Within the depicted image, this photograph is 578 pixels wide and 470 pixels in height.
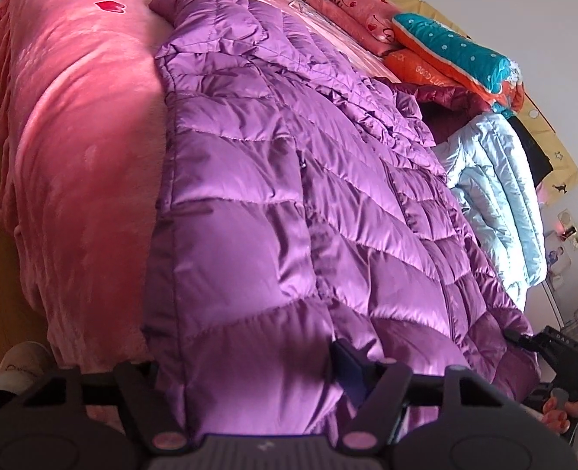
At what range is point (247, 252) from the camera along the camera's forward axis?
5.33 inches

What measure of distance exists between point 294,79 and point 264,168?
0.187 metres

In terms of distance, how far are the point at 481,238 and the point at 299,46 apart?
0.481 metres

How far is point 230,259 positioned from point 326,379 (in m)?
0.063

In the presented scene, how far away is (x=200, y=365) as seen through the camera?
0.100m

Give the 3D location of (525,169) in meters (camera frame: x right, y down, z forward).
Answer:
(0.505, -0.155, 0.543)

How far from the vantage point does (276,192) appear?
0.177 meters

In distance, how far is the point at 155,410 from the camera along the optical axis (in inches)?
2.52

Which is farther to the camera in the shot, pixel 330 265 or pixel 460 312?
pixel 460 312

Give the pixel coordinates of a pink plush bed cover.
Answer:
(86,119)

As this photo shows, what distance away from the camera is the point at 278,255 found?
150 mm

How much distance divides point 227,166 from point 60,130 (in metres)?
0.135

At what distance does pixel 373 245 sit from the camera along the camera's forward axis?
0.772 ft

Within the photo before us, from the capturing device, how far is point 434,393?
0.079 metres

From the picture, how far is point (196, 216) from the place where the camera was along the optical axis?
0.132 metres

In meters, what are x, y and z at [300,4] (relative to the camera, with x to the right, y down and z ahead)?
(0.085, -1.221, 1.377)

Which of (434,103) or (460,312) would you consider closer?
(460,312)

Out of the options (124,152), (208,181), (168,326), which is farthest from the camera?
(124,152)
